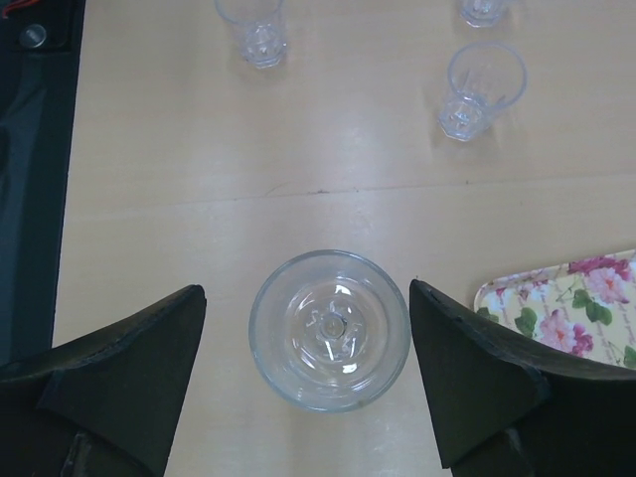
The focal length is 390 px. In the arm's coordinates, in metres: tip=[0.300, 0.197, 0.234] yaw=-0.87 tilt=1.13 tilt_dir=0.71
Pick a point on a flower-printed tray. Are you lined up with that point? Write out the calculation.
Flower-printed tray: pixel (574, 307)
Where the gripper would land if lowered vertically: (320, 322)
Gap right in the image ≈ 0.223 m
Gap up in the image ≈ 0.008 m
Image right, in the arm's axes = (cos(yaw), sin(yaw)) = (cos(-0.87), sin(-0.87)) = (0.645, -0.764)
Image up, in the arm's axes = (-sin(yaw), cos(yaw)) = (0.764, 0.645)
Move = gap right · image right + gap up · image up = 0.223 · (0.645, -0.764) + 0.008 · (0.764, 0.645) = (0.150, -0.165) m
New position = tip + move = (0.300, 0.197) + (0.150, -0.165) = (0.450, 0.032) m
Distance to move = √(0.150² + (-0.165)²) = 0.223 m
Lined up (within 0.02 m)? 0.223 ≥ 0.02, so no
